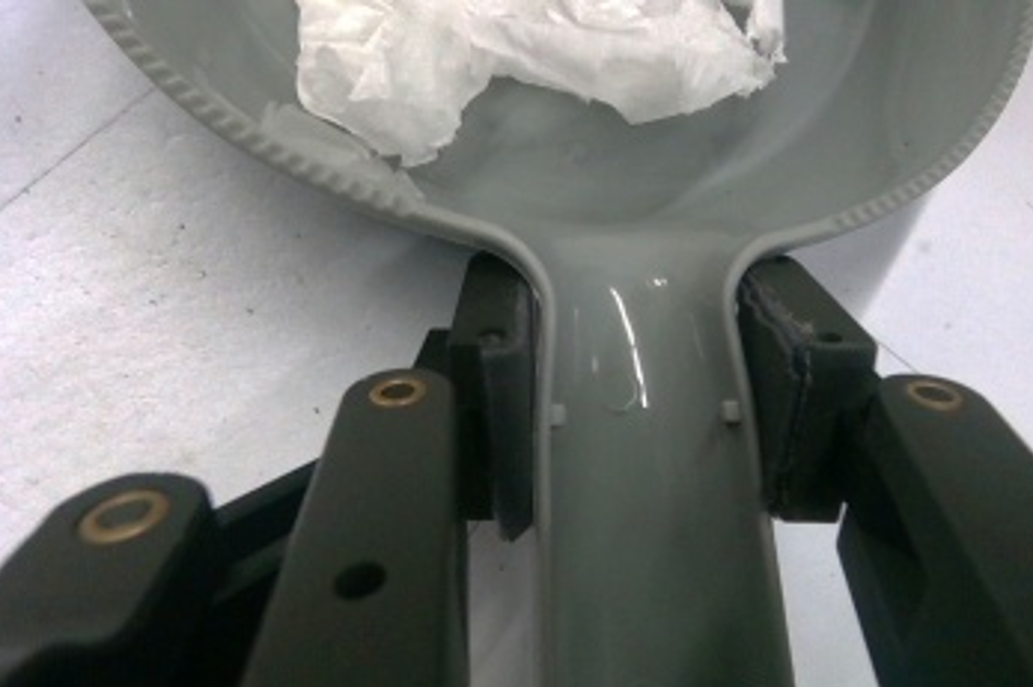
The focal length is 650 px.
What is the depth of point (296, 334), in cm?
10.6
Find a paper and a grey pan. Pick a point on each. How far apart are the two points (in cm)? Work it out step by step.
Paper: pixel (400, 57), depth ≈ 10.2 cm
Grey pan: pixel (632, 215), depth ≈ 11.0 cm
Offset across the image ≈ 4.4 cm
Depth offset = 11.0 − 10.2 = 0.8 cm
Total distance = √(offset across the image² + depth offset²) = √(4.4² + 0.8²) = 4.5 cm
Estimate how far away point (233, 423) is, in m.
0.10
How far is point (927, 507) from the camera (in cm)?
6.0
